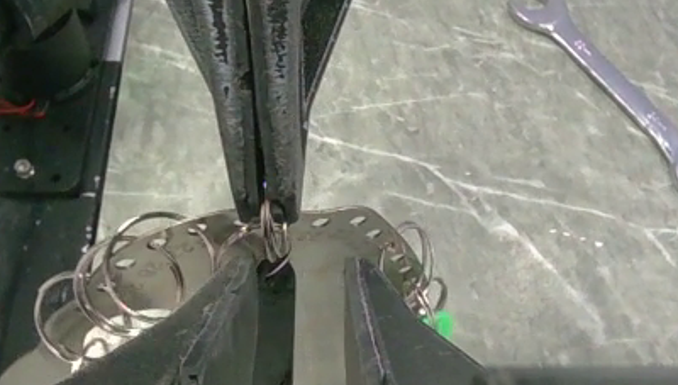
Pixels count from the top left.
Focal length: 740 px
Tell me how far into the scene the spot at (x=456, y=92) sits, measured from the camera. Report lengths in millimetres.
539 mm
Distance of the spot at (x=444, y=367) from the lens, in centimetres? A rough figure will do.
9 cm
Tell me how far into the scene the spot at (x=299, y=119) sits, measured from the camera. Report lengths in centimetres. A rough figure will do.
14 cm
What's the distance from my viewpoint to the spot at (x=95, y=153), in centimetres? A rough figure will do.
50 cm
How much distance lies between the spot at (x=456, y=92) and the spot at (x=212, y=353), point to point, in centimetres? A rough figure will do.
47 cm
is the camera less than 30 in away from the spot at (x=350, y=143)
Yes
